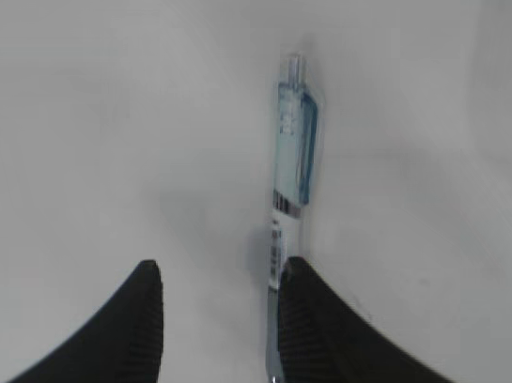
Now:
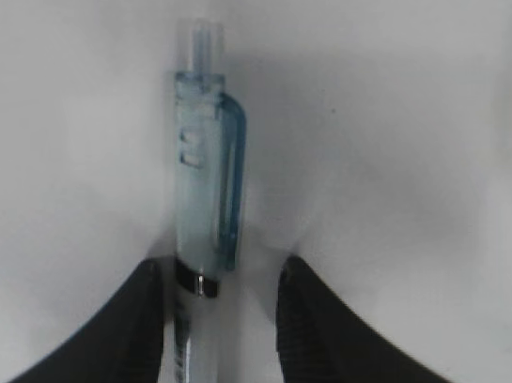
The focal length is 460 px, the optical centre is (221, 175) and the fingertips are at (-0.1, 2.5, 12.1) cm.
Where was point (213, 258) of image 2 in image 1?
[297, 193]
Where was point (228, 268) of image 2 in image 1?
[305, 201]
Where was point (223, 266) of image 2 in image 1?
[302, 199]
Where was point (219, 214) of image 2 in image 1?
[300, 166]
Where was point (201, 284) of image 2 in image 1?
[290, 208]
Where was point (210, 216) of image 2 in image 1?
[296, 166]
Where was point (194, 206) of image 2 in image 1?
[287, 158]
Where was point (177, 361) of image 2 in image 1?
[272, 260]
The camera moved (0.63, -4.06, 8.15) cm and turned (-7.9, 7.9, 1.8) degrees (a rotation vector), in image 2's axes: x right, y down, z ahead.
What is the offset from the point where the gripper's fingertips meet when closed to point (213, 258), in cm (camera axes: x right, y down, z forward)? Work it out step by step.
In image 1: (297, 193)
Lens distortion: small
Corrected for the turn = (297, 193) rotated by (7.9, -7.9, -1.8) degrees = (233, 128)
Disparity in y = 128 - 258 = -130 px
Pixels from centre = 128 - 175 = -47 px
Depth = (focal length * move down - pixels from centre * move ahead) / disparity = (460 * (-4.06) - (-47) * 8.15) / (-130) = (-1867.6 - (-383.05)) / (-130) = -1484.55 / (-130) = 11.4 cm
Right of the camera = (x - centre x) * depth / focal length = (213 - 221) * 11.4 / 460 = -0.2 cm
Down from the camera = (y - centre y) * depth / focal length = (258 - 175) * 11.4 / 460 = 2.1 cm
From the fingertips = (right, down, depth) - fingertips = (-0.2, 2.1, 11.4) - (-0.1, 2.5, 12.1) = (-0.1, -0.4, -0.7) cm
Between the fingers? yes
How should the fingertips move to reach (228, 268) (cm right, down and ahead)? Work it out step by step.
In image 1: (305, 201)
Lens distortion: small
Corrected for the turn = (305, 201) rotated by (7.9, -7.9, -1.8) degrees = (240, 136)
Disparity in y = 136 - 268 = -132 px
Pixels from centre = 136 - 175 = -39 px
Depth = (focal length * move down - pixels from centre * move ahead) / disparity = (460 * (-4.06) - (-39) * 8.15) / (-132) = (-1867.6 - (-317.85)) / (-132) = -1549.75 / (-132) = 11.7 cm
Right of the camera = (x - centre x) * depth / focal length = (228 - 221) * 11.7 / 460 = 0.2 cm
Down from the camera = (y - centre y) * depth / focal length = (268 - 175) * 11.7 / 460 = 2.4 cm
From the fingertips = (right, down, depth) - fingertips = (0.2, 2.4, 11.7) - (-0.1, 2.5, 12.1) = (0.3, -0.1, -0.4) cm
Between the fingers? yes
